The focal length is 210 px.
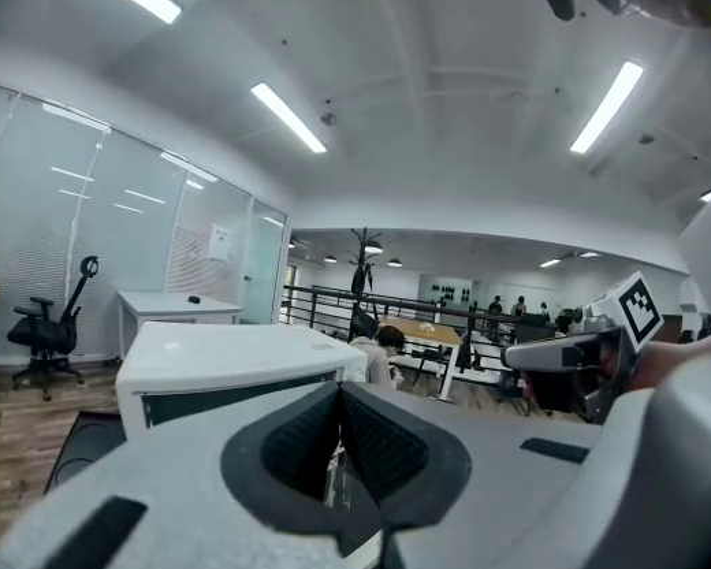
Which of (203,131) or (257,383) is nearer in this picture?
(257,383)

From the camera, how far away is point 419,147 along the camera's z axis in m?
3.19

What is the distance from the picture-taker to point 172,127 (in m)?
1.53

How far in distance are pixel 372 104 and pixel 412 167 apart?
3.965 ft

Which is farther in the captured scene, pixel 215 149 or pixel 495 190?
pixel 495 190

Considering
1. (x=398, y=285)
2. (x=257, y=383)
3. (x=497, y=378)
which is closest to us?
(x=257, y=383)

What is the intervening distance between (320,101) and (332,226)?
6.750ft

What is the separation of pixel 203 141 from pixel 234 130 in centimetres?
61.1

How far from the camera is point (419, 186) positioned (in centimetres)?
313.7

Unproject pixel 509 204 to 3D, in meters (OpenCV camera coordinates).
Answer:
(2.312, -1.169, 2.618)

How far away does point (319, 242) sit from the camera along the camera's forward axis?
17.328 feet

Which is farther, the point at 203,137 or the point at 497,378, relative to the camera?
the point at 497,378

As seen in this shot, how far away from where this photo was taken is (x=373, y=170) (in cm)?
343.2

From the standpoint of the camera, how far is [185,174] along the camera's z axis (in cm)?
185.9

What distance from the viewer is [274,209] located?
3.48 m

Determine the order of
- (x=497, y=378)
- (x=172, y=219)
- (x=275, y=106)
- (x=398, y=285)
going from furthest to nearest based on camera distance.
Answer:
(x=398, y=285)
(x=497, y=378)
(x=172, y=219)
(x=275, y=106)

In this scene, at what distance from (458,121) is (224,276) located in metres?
4.24

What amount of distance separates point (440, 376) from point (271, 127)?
4141mm

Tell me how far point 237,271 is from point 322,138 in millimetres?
2682

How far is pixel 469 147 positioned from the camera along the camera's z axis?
2.88 metres

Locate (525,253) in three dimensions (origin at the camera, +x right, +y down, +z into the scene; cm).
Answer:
(399.1, -69.4, 412.6)

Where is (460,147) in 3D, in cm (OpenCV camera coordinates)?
(180.9, -229.5, 293.6)

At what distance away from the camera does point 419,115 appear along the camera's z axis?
2531 mm
